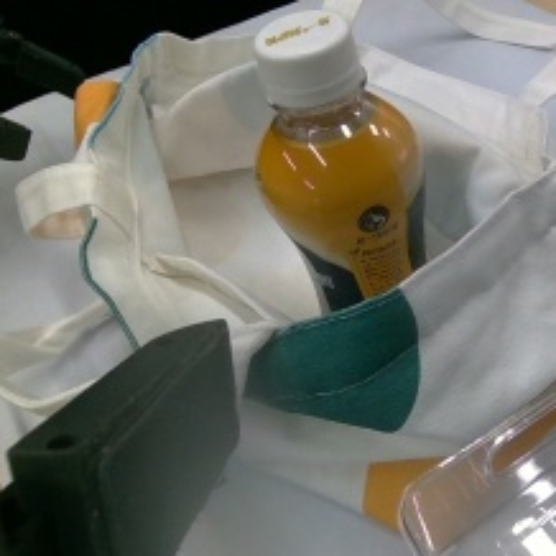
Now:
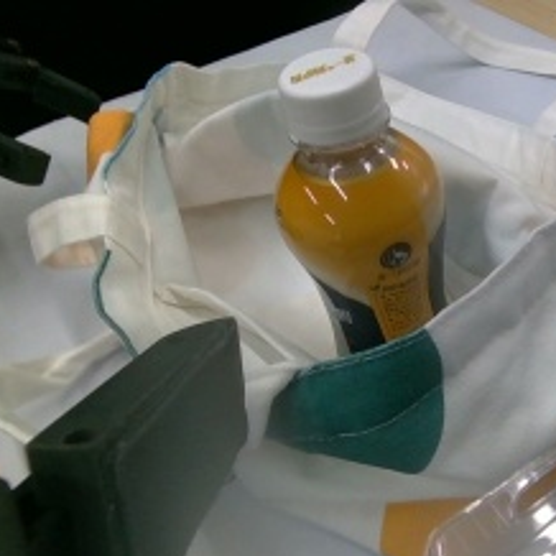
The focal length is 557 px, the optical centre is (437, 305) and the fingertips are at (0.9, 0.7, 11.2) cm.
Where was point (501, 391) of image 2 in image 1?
[476, 352]
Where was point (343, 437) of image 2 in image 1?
[320, 396]
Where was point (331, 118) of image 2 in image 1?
[306, 80]
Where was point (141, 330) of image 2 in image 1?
[128, 297]
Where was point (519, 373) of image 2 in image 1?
[494, 335]
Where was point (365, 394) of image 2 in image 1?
[341, 352]
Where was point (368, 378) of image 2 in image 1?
[343, 337]
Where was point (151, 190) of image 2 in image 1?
[139, 160]
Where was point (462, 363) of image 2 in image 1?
[437, 324]
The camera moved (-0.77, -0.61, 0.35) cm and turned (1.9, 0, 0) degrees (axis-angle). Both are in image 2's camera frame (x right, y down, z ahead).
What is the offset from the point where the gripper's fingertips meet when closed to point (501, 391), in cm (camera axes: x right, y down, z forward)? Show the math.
Same point in image 1: (476, 352)
Lens distortion: small
With the camera's turn undone = (476, 352) rotated by (-1.9, 0, 0) degrees = (476, 371)
Shift in x = 476 - 501 = -25 px
Pixels from centre = 476 - 437 = 39 px
Depth = (focal length * move right - pixels from centre * move ahead) / shift = (557 * (-0.77) - 39 * 0.35) / (-25) = (-428.89 - 13.65) / (-25) = -442.54 / (-25) = 17.7 cm
Right of the camera = (x - centre x) * depth / focal length = (501 - 437) * 17.7 / 557 = 2.0 cm
Down from the camera = (y - centre y) * depth / focal length = (391 - 305) * 17.7 / 557 = 2.7 cm
Offset = (right, down, depth) - fingertips = (2.0, 2.7, 17.7) - (0.9, 0.7, 11.2) = (1.1, 2.0, 6.5) cm
Between the fingers? no
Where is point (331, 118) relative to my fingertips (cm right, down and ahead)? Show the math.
Same point in image 1: (306, 80)
Lens distortion: small
With the camera's turn undone = (306, 80) rotated by (-1.9, 0, 0) degrees = (308, 101)
Shift in x = 308 - 331 = -23 px
Pixels from centre = 308 - 437 = -129 px
Depth = (focal length * move right - pixels from centre * move ahead) / shift = (557 * (-0.77) - (-129) * 0.35) / (-23) = (-428.89 - (-45.15)) / (-23) = -383.74 / (-23) = 16.7 cm
Right of the camera = (x - centre x) * depth / focal length = (331 - 437) * 16.7 / 557 = -3.2 cm
Down from the camera = (y - centre y) * depth / focal length = (118 - 305) * 16.7 / 557 = -5.6 cm
Offset = (right, down, depth) - fingertips = (-3.2, -5.6, 16.7) - (0.9, 0.7, 11.2) = (-4.1, -6.3, 5.5) cm
Between the fingers? no
